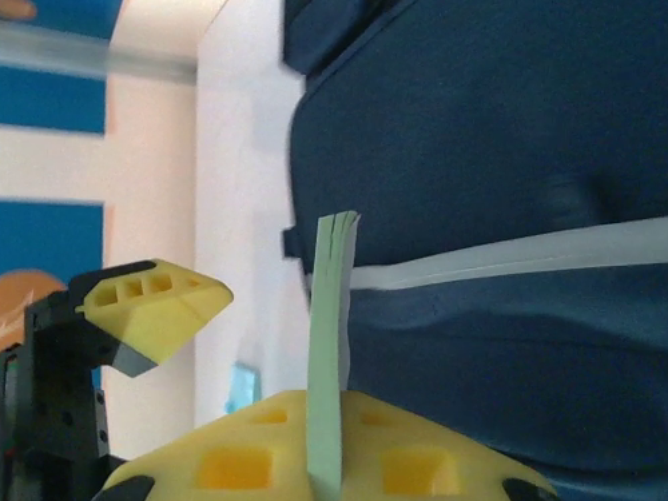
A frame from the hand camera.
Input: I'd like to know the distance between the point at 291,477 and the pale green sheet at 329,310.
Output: About 30 mm
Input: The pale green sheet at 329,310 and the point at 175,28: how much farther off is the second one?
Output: About 669 mm
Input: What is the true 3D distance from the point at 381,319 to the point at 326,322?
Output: About 145 mm
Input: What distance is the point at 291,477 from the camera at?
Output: About 66 mm
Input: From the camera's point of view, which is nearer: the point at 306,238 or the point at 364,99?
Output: The point at 364,99
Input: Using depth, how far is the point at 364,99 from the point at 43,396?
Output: About 182 mm
